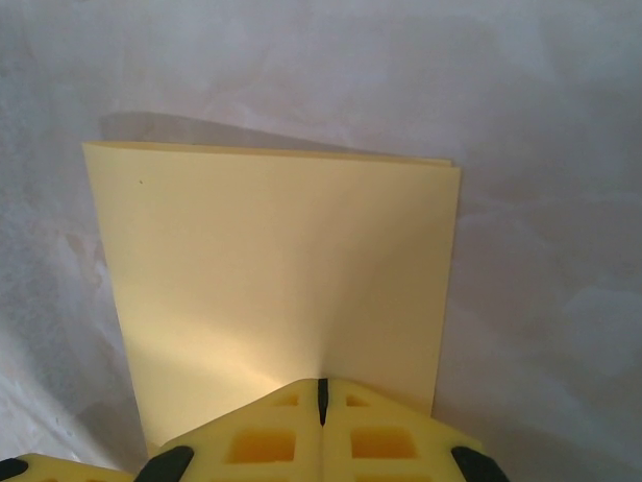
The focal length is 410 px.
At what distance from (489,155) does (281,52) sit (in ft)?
0.141

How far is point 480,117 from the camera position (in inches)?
2.48

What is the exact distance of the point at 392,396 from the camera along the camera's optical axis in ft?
0.279

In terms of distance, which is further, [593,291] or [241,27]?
[241,27]

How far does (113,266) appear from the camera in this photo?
12.6cm

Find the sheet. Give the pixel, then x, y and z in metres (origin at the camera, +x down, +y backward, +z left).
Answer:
(270, 263), at (0.005, -0.091, 0.011)

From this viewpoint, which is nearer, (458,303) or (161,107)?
(458,303)

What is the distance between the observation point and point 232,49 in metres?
0.084

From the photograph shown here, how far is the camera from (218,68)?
3.41 inches

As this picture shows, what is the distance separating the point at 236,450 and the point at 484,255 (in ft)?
0.173

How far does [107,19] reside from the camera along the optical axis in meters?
0.100

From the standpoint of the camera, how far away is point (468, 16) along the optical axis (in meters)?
0.060

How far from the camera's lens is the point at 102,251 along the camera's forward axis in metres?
0.129

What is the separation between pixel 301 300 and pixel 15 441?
0.239 m

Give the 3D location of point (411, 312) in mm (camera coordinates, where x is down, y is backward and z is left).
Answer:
(14, -78, -17)

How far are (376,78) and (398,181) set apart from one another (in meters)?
0.018

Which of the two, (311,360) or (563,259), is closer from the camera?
(563,259)

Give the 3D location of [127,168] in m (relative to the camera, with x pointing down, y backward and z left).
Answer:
(-0.019, -0.106, 0.050)
